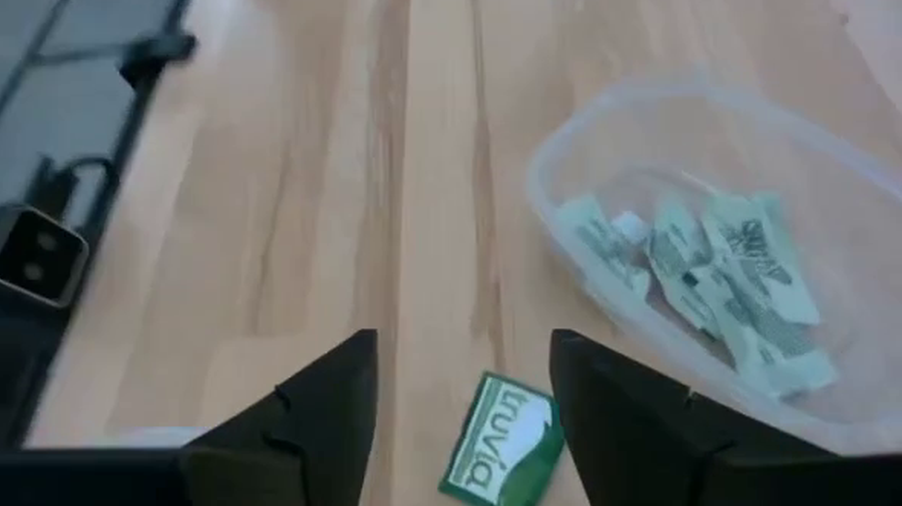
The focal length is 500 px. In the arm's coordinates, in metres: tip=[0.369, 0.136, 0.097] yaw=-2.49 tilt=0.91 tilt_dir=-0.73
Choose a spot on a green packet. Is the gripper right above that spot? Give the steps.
Green packet: at (509, 444)
Going straight down, the gripper lands at: (503, 436)
Error right in the image ≈ 0.003 m
Error up in the image ≈ -0.003 m
Image right, in the arm's axes = (cos(yaw), sin(yaw)) = (cos(-2.49), sin(-2.49)) = (-0.795, -0.606)
Image up, in the arm's axes = (-sin(yaw), cos(yaw)) = (0.606, -0.795)
Move = error right * image right + error up * image up = 0.003 * (-0.795, -0.606) + (-0.003) * (0.606, -0.795) = (-0.004, 0.001) m
Target = tip + move = (0.369, 0.136) + (-0.004, 0.001) = (0.365, 0.137) m
Length of the move = sqrt((-0.004)^2 + 0.001^2) = 0.004 m
Lined up (within 0.02 m)? 0.004 < 0.02, so yes
